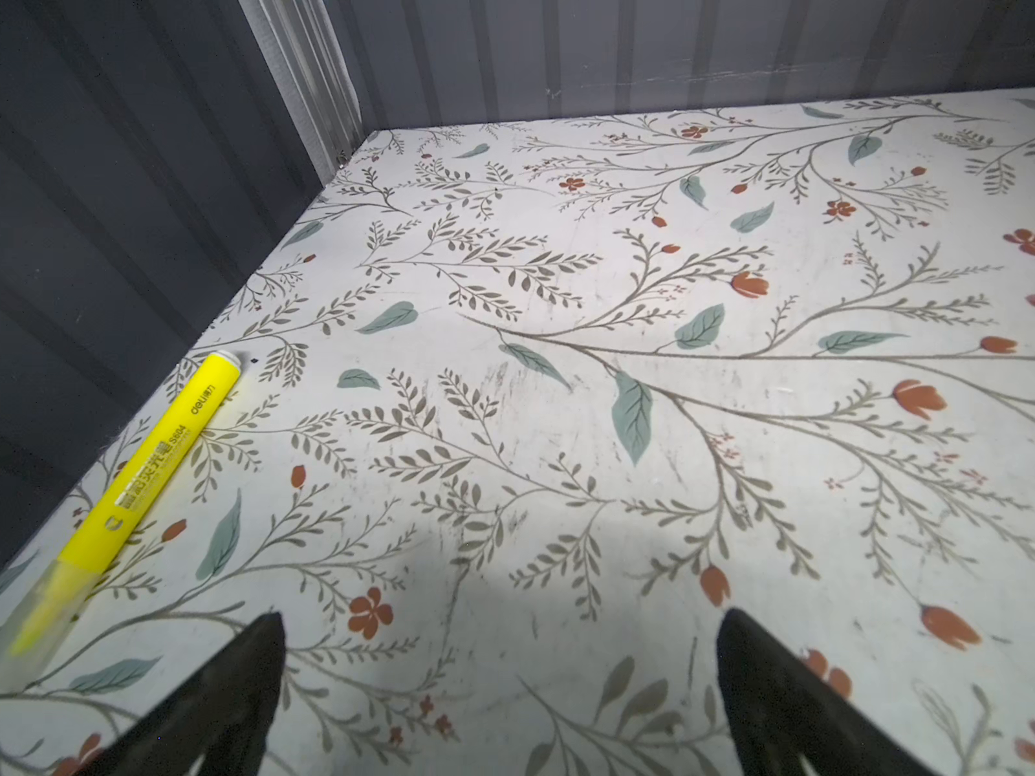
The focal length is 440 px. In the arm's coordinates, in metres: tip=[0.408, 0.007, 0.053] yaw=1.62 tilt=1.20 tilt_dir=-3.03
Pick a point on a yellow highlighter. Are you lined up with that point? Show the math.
Yellow highlighter: at (159, 463)
Where the gripper would land if lowered straight down: (519, 672)
Gap right in the picture ≈ -0.147 m
Gap up in the picture ≈ 0.072 m
Picture right, in the arm's axes = (cos(yaw), sin(yaw)) = (cos(1.62), sin(1.62)) = (-0.049, 0.999)
Picture up, in the arm's axes = (-sin(yaw), cos(yaw)) = (-0.999, -0.049)
Move = gap right · picture right + gap up · picture up = -0.147 · (-0.049, 0.999) + 0.072 · (-0.999, -0.049) = (-0.065, -0.150) m
New position = tip + move = (0.408, 0.007) + (-0.065, -0.150) = (0.343, -0.143) m
Distance to move = √((-0.065)² + (-0.150)²) = 0.163 m
Lined up (within 0.02 m)? 0.163 ≥ 0.02, so no
